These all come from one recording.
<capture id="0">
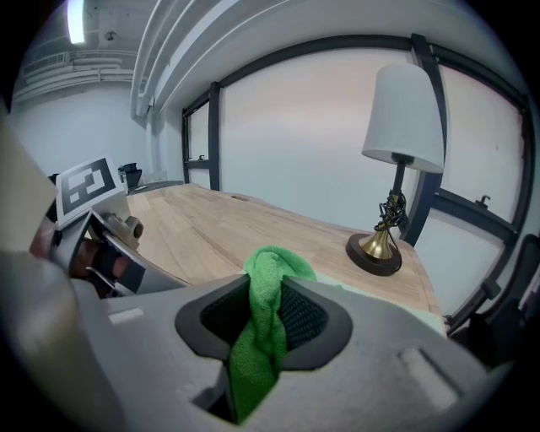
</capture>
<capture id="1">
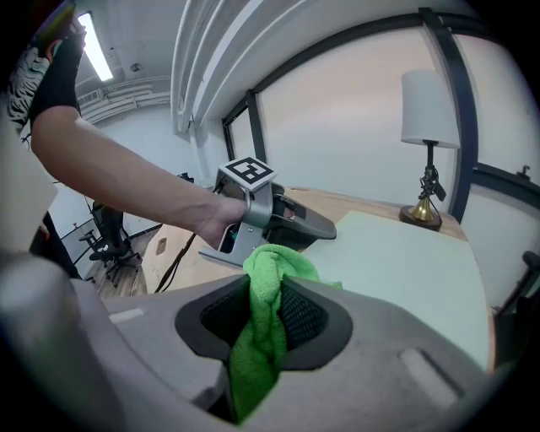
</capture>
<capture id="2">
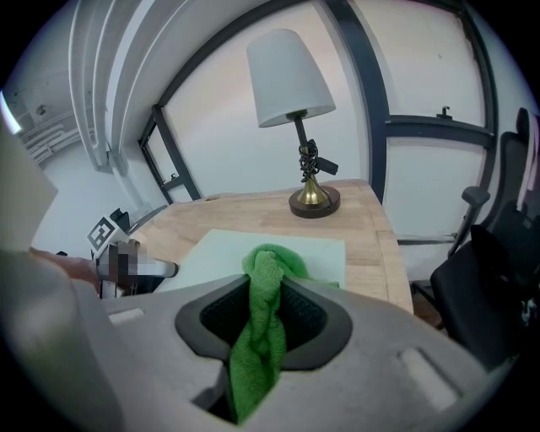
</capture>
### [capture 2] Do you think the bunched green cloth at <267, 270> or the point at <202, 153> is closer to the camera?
It's the bunched green cloth at <267, 270>.

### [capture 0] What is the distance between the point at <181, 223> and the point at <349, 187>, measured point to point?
31.4 inches or so.

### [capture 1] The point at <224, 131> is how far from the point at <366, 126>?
roughly 80.8 inches

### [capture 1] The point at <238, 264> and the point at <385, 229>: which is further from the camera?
Probably the point at <385, 229>.

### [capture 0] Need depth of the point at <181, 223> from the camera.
Estimated at 13.6 inches.

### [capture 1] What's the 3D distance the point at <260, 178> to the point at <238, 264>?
Approximately 4.2 inches.

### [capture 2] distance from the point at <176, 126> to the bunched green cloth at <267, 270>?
It's about 60.6 inches.

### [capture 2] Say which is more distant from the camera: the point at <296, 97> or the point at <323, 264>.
The point at <296, 97>, by depth.

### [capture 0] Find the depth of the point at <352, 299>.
The point at <352, 299> sits about 2.3 inches away.

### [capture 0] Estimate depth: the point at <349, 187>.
It's about 25.2 inches away.

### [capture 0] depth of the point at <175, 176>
The camera is 67.9 inches from the point at <175, 176>.

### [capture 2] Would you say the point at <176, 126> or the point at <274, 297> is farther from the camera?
The point at <176, 126> is deeper.

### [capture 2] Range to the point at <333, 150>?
24.7 inches, roughly.

